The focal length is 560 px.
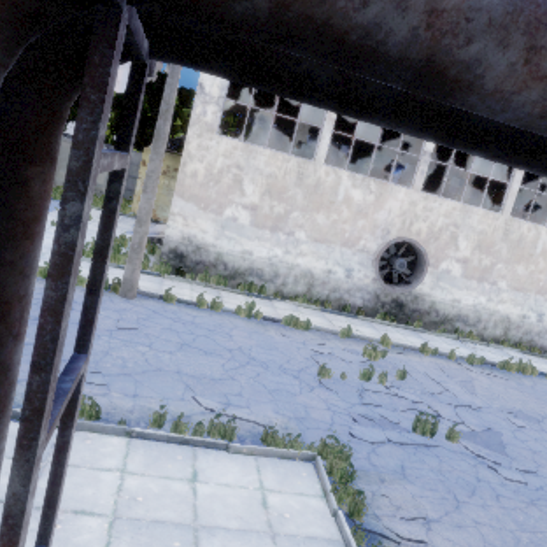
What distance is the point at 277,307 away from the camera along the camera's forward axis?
20271mm

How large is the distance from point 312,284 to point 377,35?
2044cm

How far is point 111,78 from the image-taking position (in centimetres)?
175

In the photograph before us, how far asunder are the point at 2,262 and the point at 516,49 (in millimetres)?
2262

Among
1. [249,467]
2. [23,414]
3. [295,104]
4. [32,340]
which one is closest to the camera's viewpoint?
[23,414]

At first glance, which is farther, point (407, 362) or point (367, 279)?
point (367, 279)

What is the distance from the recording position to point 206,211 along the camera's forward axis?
20.9 metres

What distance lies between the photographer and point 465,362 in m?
19.1

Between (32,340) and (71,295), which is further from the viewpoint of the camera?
(32,340)

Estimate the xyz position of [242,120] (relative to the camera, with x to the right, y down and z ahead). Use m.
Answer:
(-2.40, -12.61, 46.90)

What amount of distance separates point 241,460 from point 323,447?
1507mm

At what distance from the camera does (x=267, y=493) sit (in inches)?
321

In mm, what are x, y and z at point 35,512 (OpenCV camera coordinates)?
(-2743, 2794, 6657)

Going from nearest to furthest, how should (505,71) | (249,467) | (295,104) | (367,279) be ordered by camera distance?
(505,71) → (249,467) → (367,279) → (295,104)

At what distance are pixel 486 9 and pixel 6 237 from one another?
2152 mm

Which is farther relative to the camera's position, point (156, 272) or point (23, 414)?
point (156, 272)

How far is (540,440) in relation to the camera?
13.1 meters

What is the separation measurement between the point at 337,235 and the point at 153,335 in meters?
10.0

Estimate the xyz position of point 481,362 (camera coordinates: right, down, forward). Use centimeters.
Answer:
(733, 313, 1920)

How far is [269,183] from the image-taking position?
21.0 metres

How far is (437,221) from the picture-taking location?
22247mm

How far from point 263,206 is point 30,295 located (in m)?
18.5

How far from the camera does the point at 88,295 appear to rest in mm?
2826
